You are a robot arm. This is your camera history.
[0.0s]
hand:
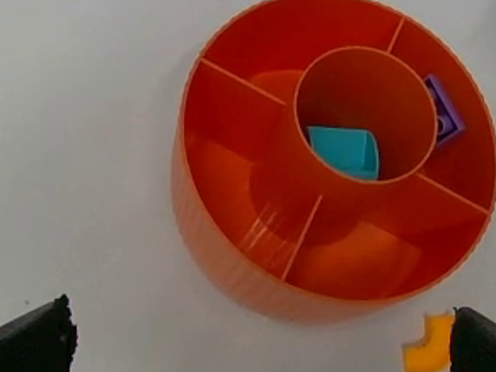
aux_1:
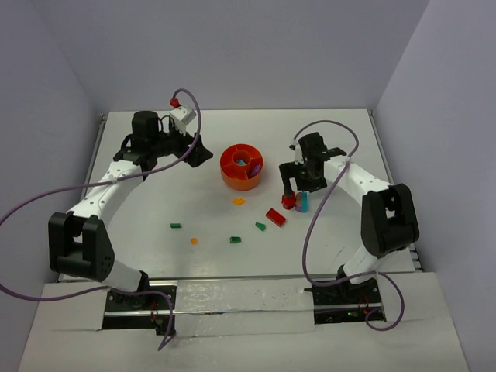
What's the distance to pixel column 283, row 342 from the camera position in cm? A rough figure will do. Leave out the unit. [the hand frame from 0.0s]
35
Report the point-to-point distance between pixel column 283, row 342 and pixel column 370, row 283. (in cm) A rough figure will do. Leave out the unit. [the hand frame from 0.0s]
6
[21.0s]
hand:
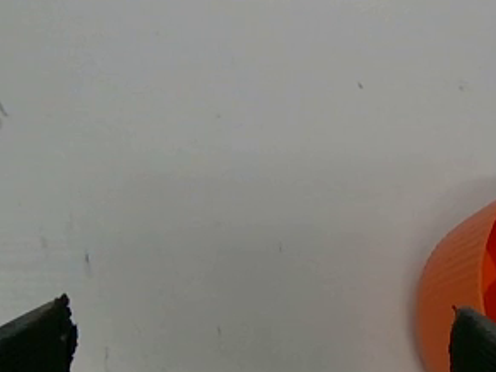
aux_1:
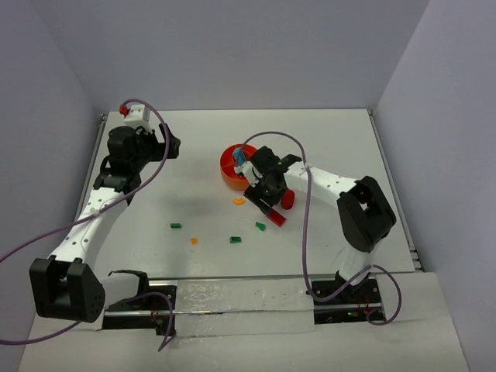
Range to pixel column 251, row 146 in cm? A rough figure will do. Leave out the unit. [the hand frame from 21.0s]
44
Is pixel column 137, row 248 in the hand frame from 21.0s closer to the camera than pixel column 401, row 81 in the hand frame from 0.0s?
No
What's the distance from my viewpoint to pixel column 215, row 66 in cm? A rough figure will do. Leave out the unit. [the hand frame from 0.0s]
31
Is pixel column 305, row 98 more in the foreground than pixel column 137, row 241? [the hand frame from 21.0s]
No
